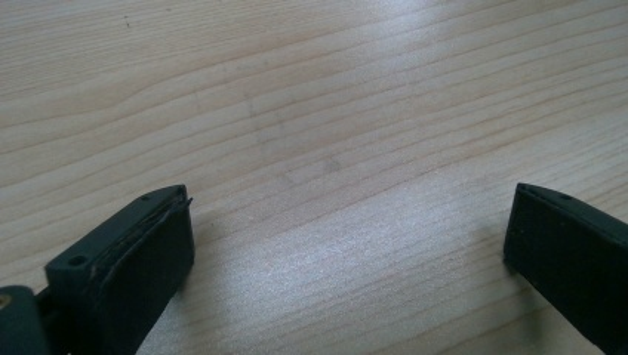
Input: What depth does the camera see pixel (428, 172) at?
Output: approx. 11.2 cm
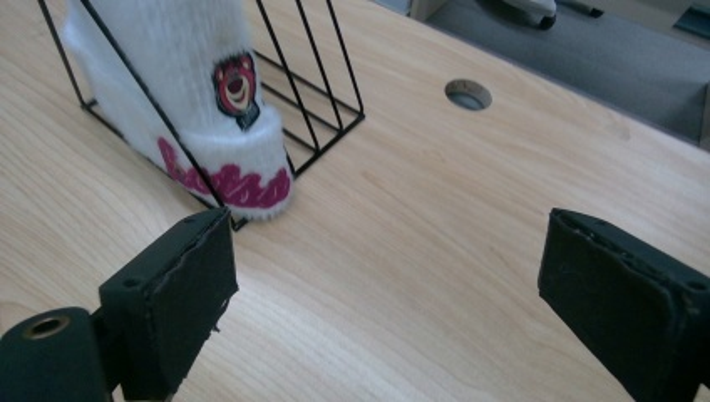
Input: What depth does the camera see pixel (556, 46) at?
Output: approx. 151.0 cm
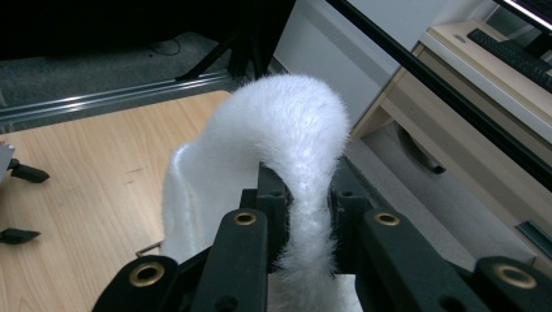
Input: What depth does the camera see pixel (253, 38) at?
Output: approx. 138.8 cm
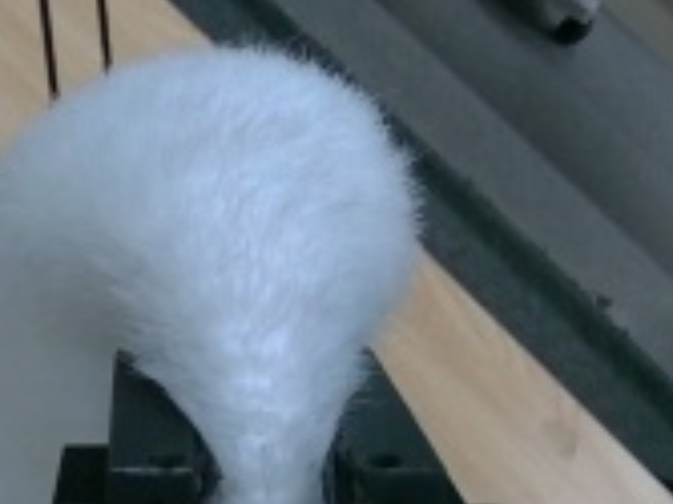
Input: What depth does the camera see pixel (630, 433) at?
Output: approx. 142.9 cm
